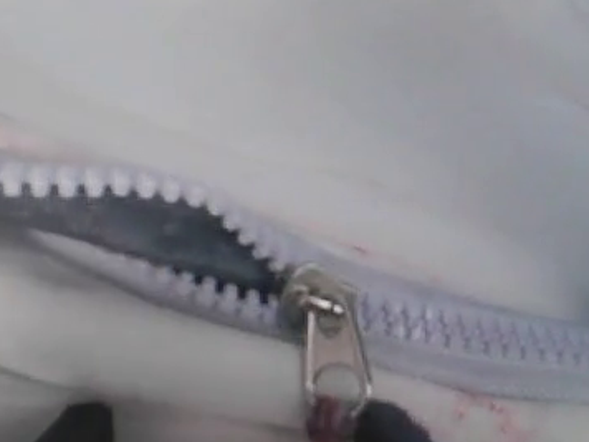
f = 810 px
- Is pixel (x=119, y=398) or pixel (x=492, y=437) the nearer one? Reply in plain English.
- That's pixel (x=119, y=398).
- the depth at pixel (x=288, y=391), in centimetres? Reply in plain English.
- The camera is 12.0cm from pixel (x=288, y=391).
- Pixel (x=222, y=308) from pixel (x=78, y=317), distance, in centimetres? Reply in plain English.
- Looks like 2.1cm.
- what is distance of pixel (x=328, y=371) to the camera
Use centimetres. Reply in plain English.
- Looks like 11.9cm.
- Has pixel (x=78, y=317) got more than 5cm of space between it and the camera? True or false?
- true
- What is the distance between pixel (x=492, y=437) and pixel (x=119, y=398), measured point to point, in centimetres? Reply in plain English.
- Somewhere around 6.6cm.
